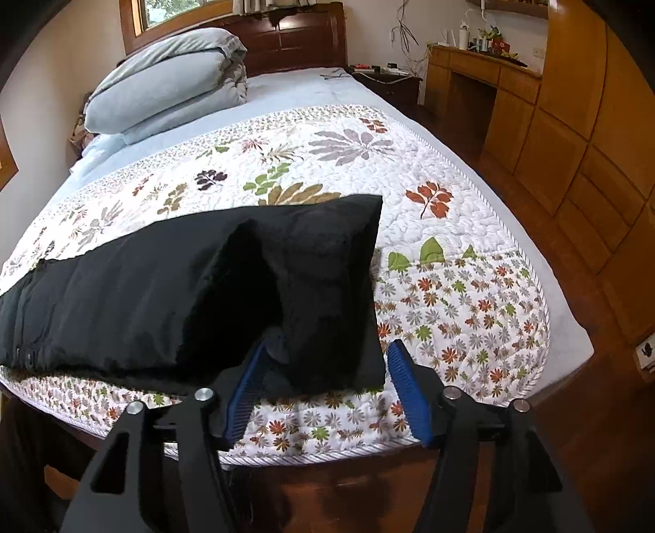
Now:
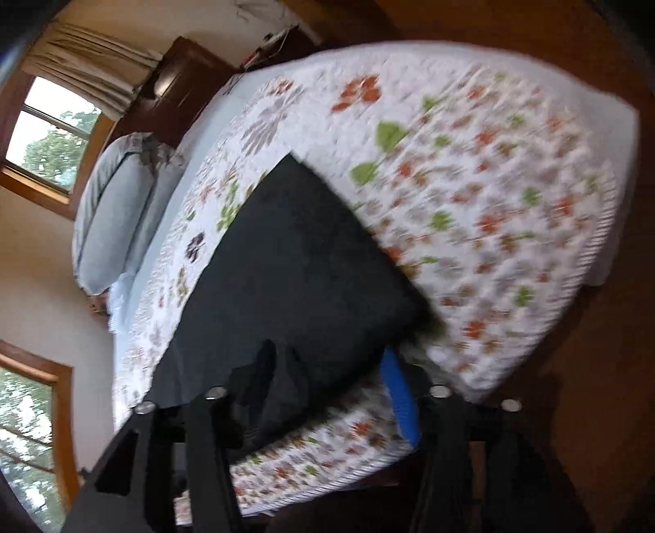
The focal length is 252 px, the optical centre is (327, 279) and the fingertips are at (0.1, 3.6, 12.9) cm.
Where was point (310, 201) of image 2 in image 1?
[356, 246]
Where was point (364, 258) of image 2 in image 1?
[366, 317]
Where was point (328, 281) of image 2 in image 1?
[335, 315]
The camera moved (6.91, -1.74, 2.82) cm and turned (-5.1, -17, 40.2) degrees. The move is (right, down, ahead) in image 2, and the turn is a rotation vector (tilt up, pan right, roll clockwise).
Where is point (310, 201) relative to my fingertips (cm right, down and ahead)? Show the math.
Same point in image 1: (356, 246)
Lens distortion: small
Corrected for the turn = (356, 246) rotated by (5.1, 17, -40.2) degrees = (392, 183)
Disparity in x = 392 - 310 = 82 px
Pixels from centre = 392 - 327 = 65 px
Depth = (focal length × move right - pixels from centre × move ahead) / disparity = (252 × 6.91 - 65 × 2.82) / 82 = (1741.32 - 183.3) / 82 = 1558.02 / 82 = 19.0 cm
Right of the camera ≈ -1.3 cm
Down from the camera ≈ -6.1 cm
Offset = (right, down, depth) - fingertips = (-1.3, -6.1, 19.0) - (0.1, 3.6, 12.9) = (-1.4, -9.7, 6.1) cm
Would closing now pinch that exact spot? no
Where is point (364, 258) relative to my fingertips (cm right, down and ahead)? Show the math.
Same point in image 1: (366, 317)
Lens distortion: small
Corrected for the turn = (366, 317) rotated by (5.1, 17, -40.2) degrees = (452, 234)
Disparity in x = 452 - 364 = 88 px
Pixels from centre = 452 - 327 = 125 px
Depth = (focal length × move right - pixels from centre × move ahead) / disparity = (252 × 6.91 - 125 × 2.82) / 88 = (1741.32 - 352.5) / 88 = 1388.82 / 88 = 15.8 cm
Right of the camera = (x - centre x) × depth / focal length = (364 - 327) × 15.8 / 252 = 2.3 cm
Down from the camera = (y - centre y) × depth / focal length = (258 - 279) × 15.8 / 252 = -1.3 cm
Offset = (right, down, depth) - fingertips = (2.3, -1.3, 15.8) - (0.1, 3.6, 12.9) = (2.2, -4.9, 2.9) cm
Would closing now pinch that exact spot? no
